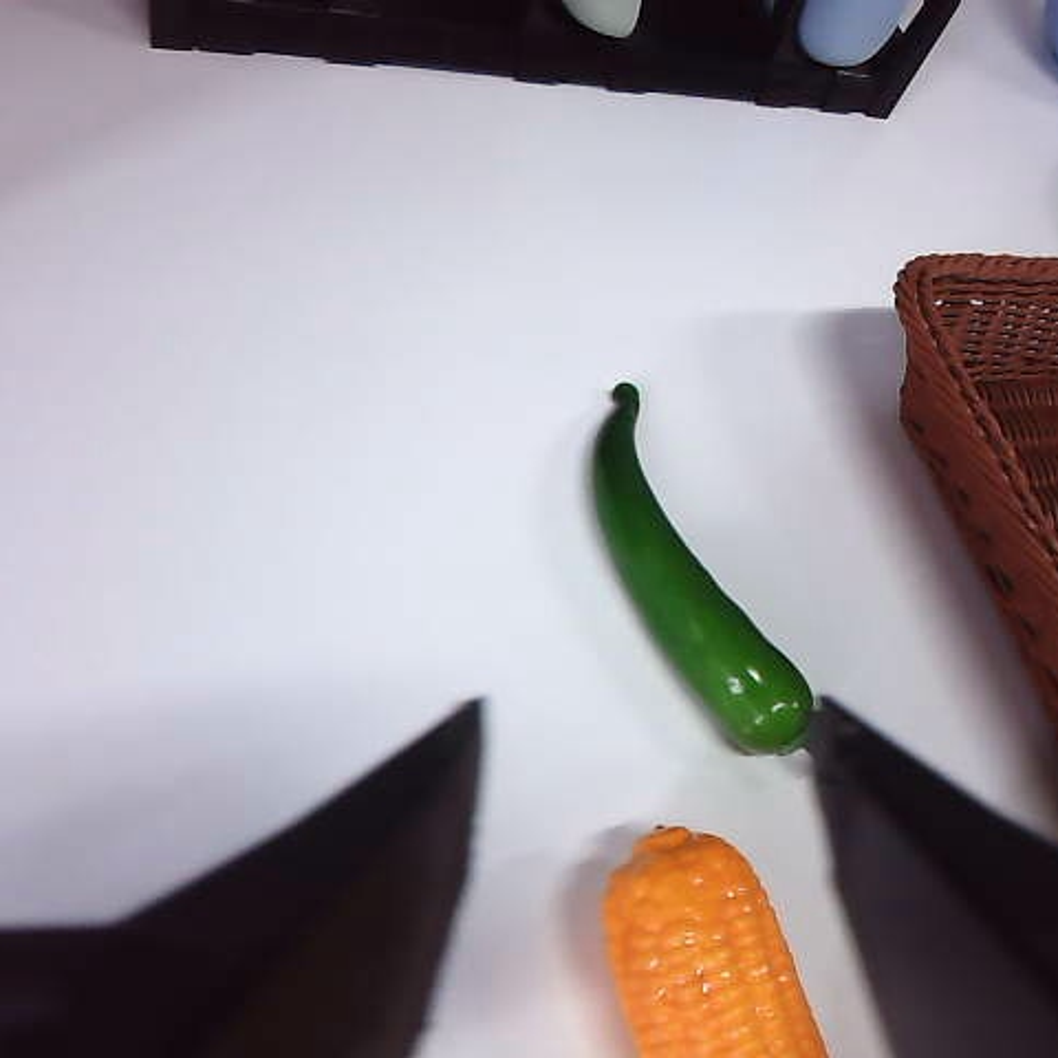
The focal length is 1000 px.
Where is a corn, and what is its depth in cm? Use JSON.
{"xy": [704, 946], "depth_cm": 25.7}
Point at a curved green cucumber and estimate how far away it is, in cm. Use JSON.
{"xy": [682, 587], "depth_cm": 34.7}
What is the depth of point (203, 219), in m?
0.396
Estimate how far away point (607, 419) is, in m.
0.402
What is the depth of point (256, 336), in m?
0.376
